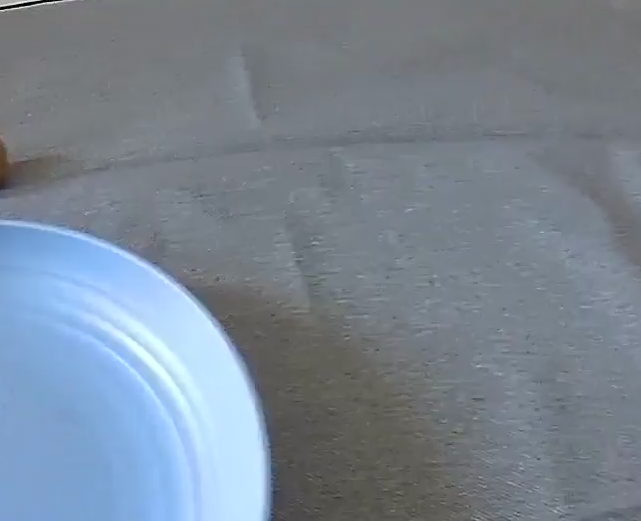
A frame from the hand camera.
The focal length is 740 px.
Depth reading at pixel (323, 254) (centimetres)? 26.5
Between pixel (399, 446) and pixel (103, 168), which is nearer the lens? pixel (399, 446)
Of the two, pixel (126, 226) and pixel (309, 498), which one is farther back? pixel (126, 226)
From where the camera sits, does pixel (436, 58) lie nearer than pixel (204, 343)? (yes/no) no
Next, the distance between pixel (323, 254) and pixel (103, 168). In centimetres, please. 10.3
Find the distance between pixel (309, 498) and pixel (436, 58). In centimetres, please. 27.4
